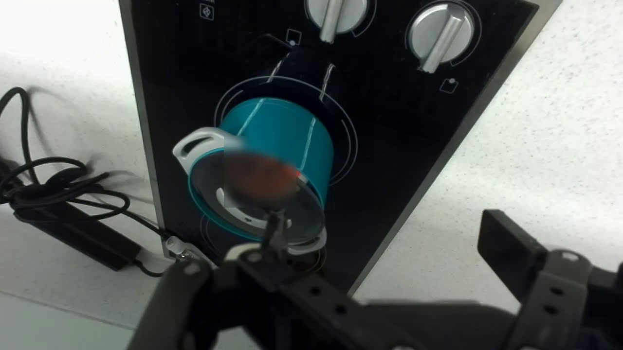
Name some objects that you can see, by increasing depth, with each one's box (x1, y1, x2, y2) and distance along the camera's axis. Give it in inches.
1. teal pot: [173, 98, 333, 255], 10.7 in
2. black electric cooktop: [120, 0, 560, 292], 11.0 in
3. black power adapter: [0, 88, 171, 277], 14.6 in

